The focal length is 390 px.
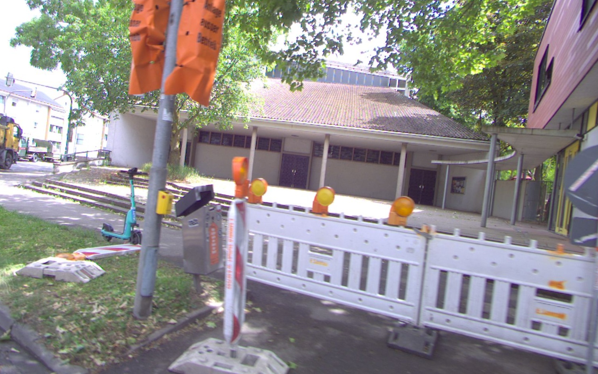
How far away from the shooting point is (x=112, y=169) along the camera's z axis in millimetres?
21900

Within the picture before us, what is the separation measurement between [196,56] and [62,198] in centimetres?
1050

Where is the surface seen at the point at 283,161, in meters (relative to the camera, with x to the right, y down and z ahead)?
(-1.16, -1.85, 29.69)

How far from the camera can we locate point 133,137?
27475 mm

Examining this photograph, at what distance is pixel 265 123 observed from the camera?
81.2 ft

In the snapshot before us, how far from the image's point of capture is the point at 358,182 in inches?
1174

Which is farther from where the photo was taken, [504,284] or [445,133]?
[445,133]

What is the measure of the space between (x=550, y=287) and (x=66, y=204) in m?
10.8

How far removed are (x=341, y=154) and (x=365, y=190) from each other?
310 centimetres

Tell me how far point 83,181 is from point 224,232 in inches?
520

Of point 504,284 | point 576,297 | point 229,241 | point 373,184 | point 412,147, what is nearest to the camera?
point 576,297

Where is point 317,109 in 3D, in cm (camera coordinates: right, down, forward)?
(134, -555, 2965)

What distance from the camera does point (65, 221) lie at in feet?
25.7

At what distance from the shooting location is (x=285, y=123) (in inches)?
965

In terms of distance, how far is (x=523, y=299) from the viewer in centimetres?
627

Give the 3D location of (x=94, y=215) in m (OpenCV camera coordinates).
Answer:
(-4.86, 0.64, 9.09)

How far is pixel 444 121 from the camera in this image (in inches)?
1152

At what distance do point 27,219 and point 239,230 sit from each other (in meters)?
4.25

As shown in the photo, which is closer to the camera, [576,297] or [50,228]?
[576,297]

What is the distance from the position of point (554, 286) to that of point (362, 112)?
27571 millimetres

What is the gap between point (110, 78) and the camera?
48.6ft

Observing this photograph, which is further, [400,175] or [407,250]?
[400,175]

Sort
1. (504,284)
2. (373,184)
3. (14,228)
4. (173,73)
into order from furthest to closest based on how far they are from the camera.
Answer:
(373,184) → (14,228) → (504,284) → (173,73)
